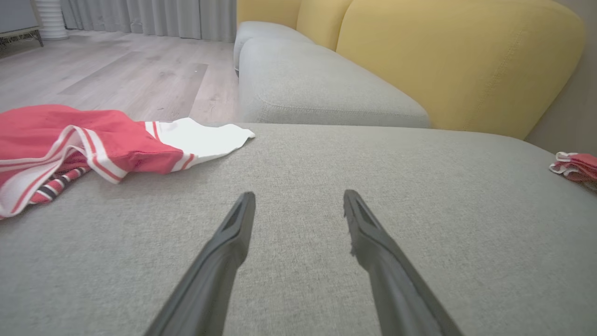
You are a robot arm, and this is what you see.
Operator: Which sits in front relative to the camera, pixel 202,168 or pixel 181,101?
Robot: pixel 202,168
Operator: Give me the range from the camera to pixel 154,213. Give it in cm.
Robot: 19.2
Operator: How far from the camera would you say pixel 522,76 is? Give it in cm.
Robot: 57.0
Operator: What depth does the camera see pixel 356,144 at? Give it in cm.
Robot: 34.4
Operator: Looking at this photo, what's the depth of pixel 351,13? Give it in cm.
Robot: 130.9
